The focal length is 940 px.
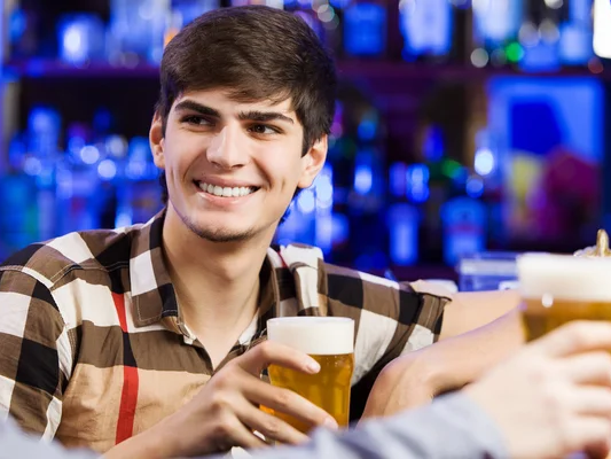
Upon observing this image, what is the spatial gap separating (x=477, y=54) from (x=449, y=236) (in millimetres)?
680

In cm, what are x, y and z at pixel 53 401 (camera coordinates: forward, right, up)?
(147, -40, -27)

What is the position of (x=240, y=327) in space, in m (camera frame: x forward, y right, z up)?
(1.74, -0.12, -0.18)

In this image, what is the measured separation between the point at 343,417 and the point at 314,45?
2.93 feet

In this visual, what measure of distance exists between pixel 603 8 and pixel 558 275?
146cm

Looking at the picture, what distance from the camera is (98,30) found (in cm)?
345

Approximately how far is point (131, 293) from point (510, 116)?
2.48 m

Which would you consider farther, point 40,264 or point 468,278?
point 468,278

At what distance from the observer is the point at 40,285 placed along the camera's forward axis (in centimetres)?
151

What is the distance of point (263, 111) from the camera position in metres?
1.64

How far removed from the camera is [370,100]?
3.63 metres

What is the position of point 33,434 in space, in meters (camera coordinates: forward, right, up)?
(1.40, -0.41, -0.31)

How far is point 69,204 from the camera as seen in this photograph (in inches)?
132

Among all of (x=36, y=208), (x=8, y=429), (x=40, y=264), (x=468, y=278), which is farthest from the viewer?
(x=36, y=208)

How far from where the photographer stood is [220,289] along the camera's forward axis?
171 cm

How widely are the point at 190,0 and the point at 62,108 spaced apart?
658 millimetres

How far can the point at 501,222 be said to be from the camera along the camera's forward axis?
11.6ft

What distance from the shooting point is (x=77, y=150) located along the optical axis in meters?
3.44

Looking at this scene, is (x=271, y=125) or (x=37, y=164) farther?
(x=37, y=164)

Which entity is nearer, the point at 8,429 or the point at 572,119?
the point at 8,429

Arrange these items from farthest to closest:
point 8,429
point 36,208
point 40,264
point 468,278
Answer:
point 36,208
point 468,278
point 40,264
point 8,429

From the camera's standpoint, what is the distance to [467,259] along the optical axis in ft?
7.10

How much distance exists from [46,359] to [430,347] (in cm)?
60
